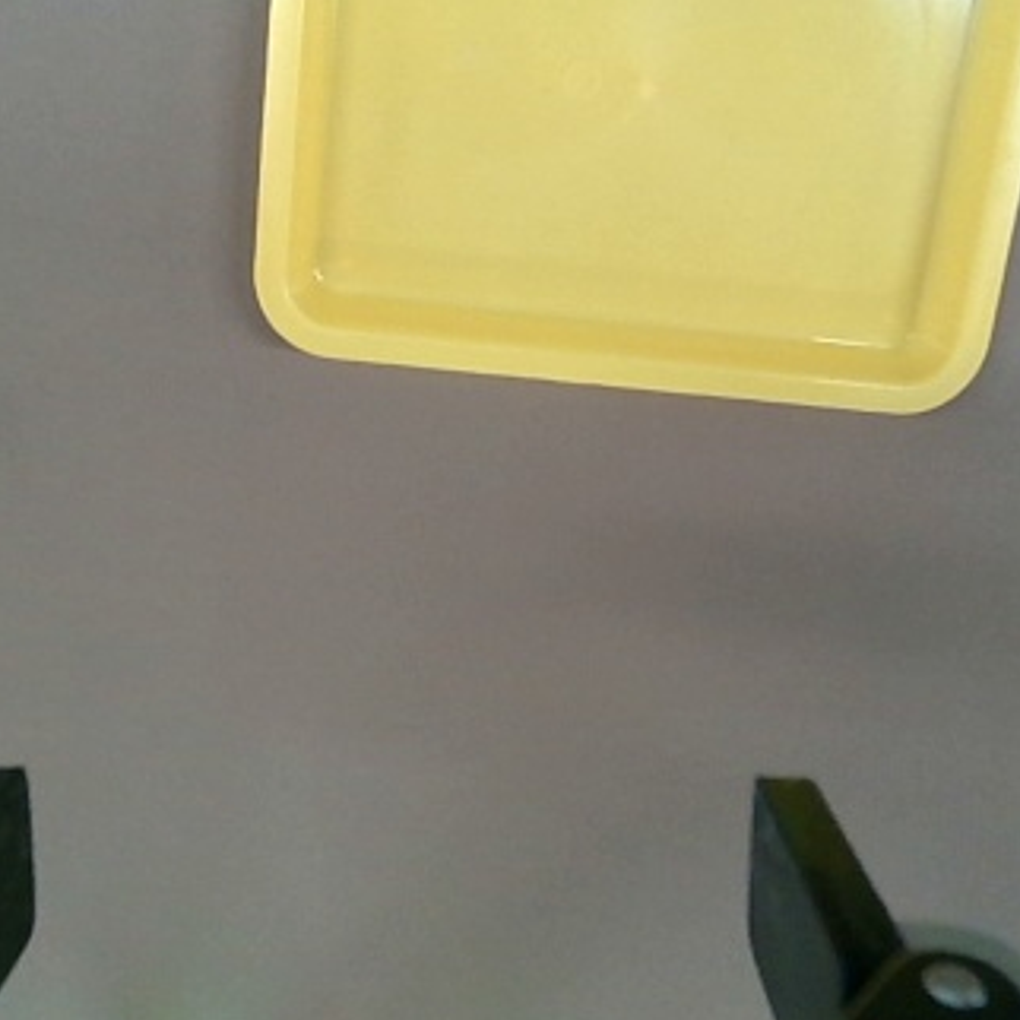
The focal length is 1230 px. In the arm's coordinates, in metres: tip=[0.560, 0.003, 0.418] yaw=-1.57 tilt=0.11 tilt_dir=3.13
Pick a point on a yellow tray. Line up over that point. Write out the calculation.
Yellow tray: pixel (660, 49)
Where the gripper would land: (451, 280)
Gap right in the picture: about 0.095 m
Gap up in the picture: about 0.105 m
Picture right, in the arm's axes = (cos(yaw), sin(yaw)) = (cos(-1.57), sin(-1.57)) = (0.001, -1.000)
Picture up, in the arm's axes = (-sin(yaw), cos(yaw)) = (1.000, 0.001)
Move = gap right * picture right + gap up * picture up = 0.095 * (0.001, -1.000) + 0.105 * (1.000, 0.001) = (0.105, -0.095) m
New position = tip + move = (0.560, 0.003) + (0.105, -0.095) = (0.665, -0.092) m
Distance to move = sqrt(0.105^2 + (-0.095)^2) = 0.142 m
Already lined up (within 0.02 m)? 0.142 >= 0.02, so no
